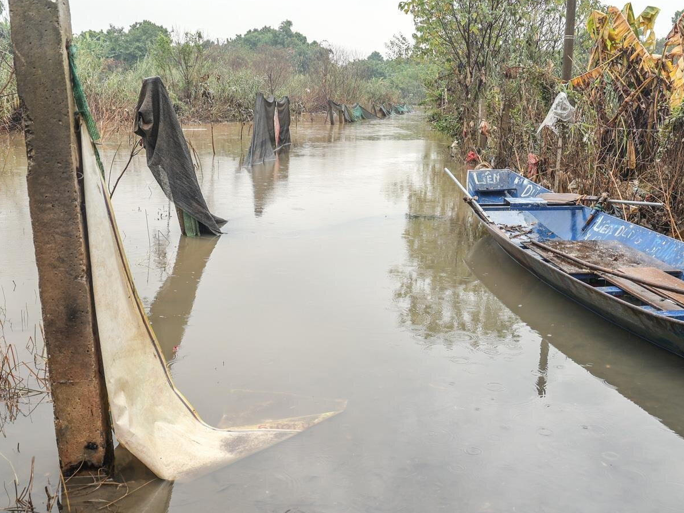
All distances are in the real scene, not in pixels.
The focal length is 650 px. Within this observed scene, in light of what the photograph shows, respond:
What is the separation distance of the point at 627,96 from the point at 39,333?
763 centimetres

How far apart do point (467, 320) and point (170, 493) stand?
10.7ft

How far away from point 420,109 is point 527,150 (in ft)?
138

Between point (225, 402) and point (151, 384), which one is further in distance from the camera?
point (225, 402)

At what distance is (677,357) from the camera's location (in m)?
4.67

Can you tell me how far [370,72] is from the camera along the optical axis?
50.9 m

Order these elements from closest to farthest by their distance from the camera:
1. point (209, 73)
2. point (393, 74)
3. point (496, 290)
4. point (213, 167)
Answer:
point (496, 290) → point (213, 167) → point (209, 73) → point (393, 74)

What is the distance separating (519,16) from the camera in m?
14.2

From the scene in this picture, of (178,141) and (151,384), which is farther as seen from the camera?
(178,141)

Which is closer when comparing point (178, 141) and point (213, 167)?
point (178, 141)

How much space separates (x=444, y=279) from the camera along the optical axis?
6.97 metres

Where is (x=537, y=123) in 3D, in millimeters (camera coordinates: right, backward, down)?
(3501, -11494, -2382)

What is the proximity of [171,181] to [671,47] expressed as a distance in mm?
7059

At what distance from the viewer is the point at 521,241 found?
21.9ft

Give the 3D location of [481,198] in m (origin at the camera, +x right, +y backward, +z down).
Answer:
(2.03, -9.41, -0.85)

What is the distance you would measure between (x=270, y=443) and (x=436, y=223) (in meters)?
6.45

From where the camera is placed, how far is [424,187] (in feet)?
41.8

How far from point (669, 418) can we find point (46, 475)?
358 cm

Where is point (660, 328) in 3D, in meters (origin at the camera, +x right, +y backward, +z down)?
(2.20, -4.44, 0.50)

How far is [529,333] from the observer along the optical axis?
5456 mm

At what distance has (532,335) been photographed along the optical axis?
542 cm

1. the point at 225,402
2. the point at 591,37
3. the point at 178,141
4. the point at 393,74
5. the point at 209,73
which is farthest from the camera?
the point at 393,74

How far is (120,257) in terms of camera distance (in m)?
3.08
